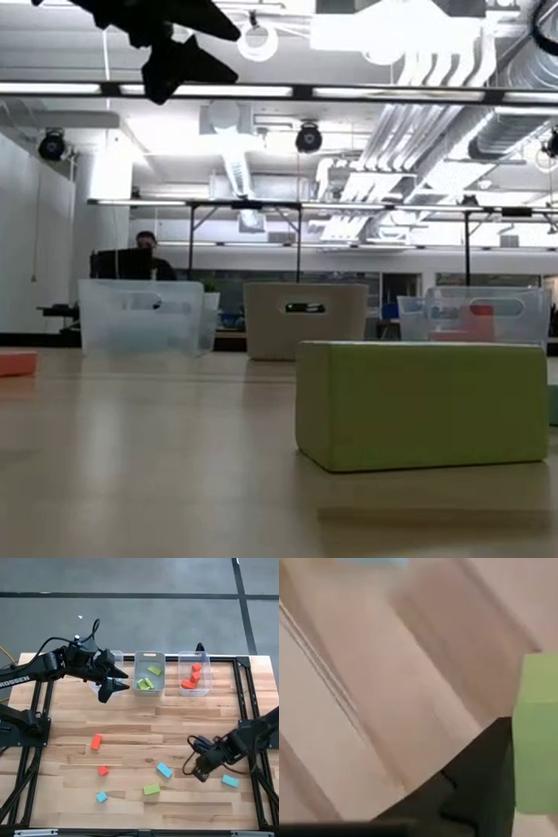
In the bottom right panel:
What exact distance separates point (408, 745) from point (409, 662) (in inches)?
1.50

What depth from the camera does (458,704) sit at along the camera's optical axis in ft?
0.62

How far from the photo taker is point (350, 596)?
0.662 ft

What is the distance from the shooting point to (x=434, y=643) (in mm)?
188

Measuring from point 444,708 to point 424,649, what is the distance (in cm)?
2.7

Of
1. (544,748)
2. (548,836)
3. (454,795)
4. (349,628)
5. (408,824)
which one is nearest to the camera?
(408,824)

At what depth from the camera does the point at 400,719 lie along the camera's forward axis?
0.665 ft

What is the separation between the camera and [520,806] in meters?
0.10

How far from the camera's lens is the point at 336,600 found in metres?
0.20

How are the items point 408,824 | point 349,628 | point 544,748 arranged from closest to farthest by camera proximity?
point 408,824, point 544,748, point 349,628

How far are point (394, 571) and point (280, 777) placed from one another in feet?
0.39

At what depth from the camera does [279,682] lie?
0.23 metres

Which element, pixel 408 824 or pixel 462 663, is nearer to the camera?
pixel 408 824

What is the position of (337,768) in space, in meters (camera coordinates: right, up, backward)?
(-0.036, -0.033, -0.224)

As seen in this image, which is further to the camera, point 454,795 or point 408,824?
point 454,795

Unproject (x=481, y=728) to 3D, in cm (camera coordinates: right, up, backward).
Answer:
(2.7, -1.4, -18.6)

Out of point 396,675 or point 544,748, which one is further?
point 396,675

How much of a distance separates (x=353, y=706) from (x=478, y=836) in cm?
15.0

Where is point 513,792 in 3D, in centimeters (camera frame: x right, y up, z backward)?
(2.2, -2.2, -9.8)

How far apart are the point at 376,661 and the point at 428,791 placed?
0.14m

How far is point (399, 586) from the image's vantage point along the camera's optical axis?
7.47 inches

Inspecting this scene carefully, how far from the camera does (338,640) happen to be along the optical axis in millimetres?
209

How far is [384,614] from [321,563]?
3.8cm
